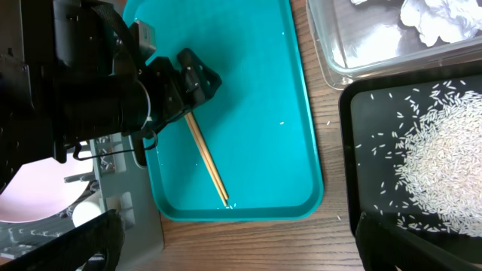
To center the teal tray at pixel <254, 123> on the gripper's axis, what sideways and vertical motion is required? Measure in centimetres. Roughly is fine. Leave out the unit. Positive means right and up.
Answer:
2, -6
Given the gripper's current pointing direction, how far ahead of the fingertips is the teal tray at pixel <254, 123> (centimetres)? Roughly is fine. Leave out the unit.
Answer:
26
